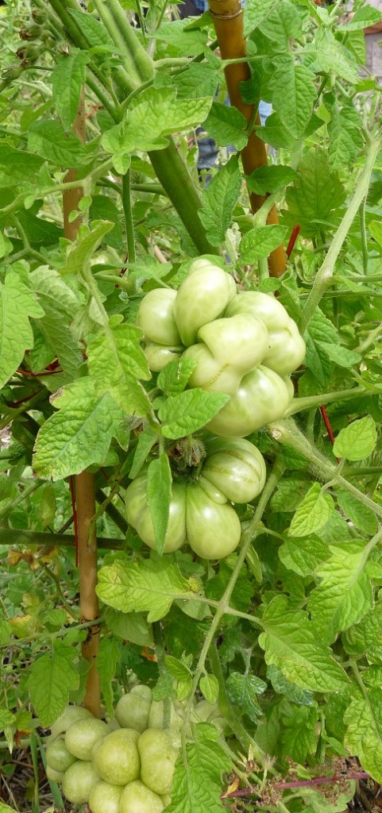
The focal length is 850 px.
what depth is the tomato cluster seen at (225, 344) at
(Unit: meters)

0.42 meters, roughly.

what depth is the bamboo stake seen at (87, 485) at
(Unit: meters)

0.59 meters, roughly.

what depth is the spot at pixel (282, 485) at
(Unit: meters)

0.57 meters, roughly.

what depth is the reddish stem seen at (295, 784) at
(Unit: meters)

0.57 meters, roughly.

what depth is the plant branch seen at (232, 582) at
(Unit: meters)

0.52 meters, roughly.

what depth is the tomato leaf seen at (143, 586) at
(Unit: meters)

0.51 meters, roughly.

